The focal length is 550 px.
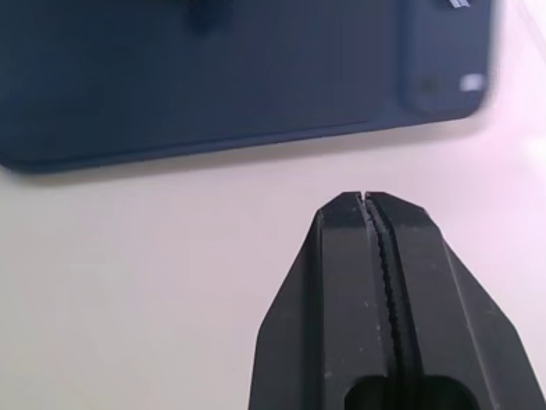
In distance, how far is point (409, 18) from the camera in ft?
0.603

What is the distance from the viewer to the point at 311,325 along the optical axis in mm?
65

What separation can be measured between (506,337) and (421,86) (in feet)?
0.466

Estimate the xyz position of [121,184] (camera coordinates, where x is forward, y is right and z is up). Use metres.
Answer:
(0.157, -0.042, 0.006)

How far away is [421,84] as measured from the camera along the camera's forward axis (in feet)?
0.629

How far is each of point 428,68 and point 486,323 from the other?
0.144 meters

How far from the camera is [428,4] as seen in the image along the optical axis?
186mm

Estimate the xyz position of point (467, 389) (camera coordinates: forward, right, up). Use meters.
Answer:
(0.056, 0.020, -0.019)

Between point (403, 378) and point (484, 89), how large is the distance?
0.174 meters

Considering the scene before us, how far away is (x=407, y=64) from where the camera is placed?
18.7cm

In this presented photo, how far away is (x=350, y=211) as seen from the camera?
8.2 cm

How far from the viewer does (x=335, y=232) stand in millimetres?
77

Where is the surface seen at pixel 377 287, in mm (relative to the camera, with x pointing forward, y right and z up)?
(68, 13, -10)

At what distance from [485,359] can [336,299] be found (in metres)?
0.018

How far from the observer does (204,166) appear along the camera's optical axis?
0.540 feet

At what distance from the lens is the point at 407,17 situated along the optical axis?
183mm

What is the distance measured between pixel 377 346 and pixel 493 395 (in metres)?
0.013
